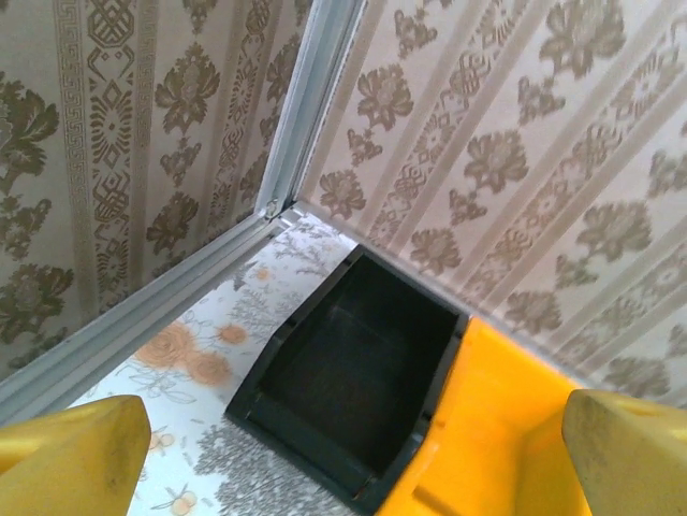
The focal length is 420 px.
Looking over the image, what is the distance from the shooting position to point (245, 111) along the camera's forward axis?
1.350 ft

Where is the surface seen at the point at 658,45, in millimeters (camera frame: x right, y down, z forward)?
(260, -178, 346)

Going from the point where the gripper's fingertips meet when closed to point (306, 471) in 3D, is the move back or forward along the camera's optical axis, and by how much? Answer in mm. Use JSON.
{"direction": "forward", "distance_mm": 186}

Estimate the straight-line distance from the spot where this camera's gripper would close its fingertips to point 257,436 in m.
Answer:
0.218

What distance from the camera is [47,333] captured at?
0.333m

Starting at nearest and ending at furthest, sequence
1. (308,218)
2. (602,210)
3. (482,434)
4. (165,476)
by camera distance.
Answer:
(165,476) < (482,434) < (602,210) < (308,218)

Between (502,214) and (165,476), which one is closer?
(165,476)

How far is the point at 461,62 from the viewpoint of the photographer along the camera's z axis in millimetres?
415

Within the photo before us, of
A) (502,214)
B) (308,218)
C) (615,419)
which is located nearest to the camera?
(615,419)

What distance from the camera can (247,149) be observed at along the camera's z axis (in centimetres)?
46.0

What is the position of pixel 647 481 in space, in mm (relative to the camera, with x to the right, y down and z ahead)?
(50, 37, 69)

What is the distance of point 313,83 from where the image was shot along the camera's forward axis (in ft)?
1.509

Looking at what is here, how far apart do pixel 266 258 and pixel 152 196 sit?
5.19 inches

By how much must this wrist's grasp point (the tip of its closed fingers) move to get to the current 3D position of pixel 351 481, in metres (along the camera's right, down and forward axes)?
(0.001, 0.112, 0.179)

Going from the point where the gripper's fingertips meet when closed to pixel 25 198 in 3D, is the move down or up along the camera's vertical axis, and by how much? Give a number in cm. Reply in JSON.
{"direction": "up", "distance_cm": 7.1}

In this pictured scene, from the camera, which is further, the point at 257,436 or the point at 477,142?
the point at 477,142

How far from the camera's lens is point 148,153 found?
324mm

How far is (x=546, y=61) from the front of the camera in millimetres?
384

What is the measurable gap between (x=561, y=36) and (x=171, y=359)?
0.435m

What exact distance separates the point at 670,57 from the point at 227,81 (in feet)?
1.231

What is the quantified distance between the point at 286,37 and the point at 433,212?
0.251 m

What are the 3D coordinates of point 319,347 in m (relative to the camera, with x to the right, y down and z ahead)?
(-0.026, 0.082, 0.387)

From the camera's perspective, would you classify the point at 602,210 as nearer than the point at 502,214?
Yes

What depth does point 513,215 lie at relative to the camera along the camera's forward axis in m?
0.467

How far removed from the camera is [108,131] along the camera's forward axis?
0.908 feet

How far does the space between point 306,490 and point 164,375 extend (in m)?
0.136

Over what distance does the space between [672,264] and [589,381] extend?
17.8 cm
